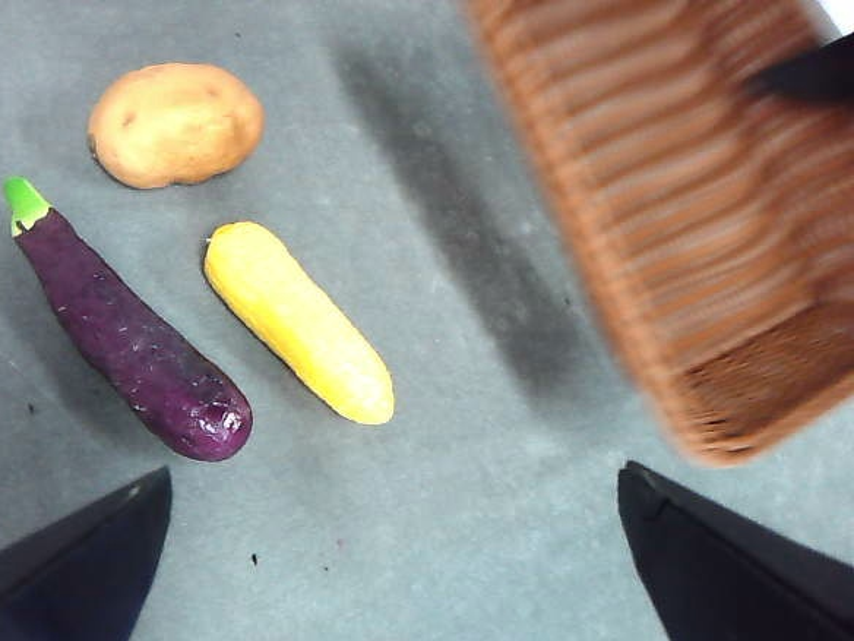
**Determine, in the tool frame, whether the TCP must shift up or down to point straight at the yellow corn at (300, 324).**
Down.

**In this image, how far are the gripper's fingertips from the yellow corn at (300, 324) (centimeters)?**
21.7 cm.

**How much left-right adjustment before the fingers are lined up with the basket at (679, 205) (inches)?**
6.4 in right.

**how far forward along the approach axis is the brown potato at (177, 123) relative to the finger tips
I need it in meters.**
0.255 m.

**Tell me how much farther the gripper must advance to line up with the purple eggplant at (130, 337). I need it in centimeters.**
17.4 cm.

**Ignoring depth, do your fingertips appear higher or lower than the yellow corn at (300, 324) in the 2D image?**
Lower.

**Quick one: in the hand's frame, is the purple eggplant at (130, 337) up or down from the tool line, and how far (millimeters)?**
29 mm down.

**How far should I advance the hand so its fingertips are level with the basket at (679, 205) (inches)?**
10.8 in.

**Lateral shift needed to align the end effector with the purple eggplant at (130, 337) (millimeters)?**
122 mm left.

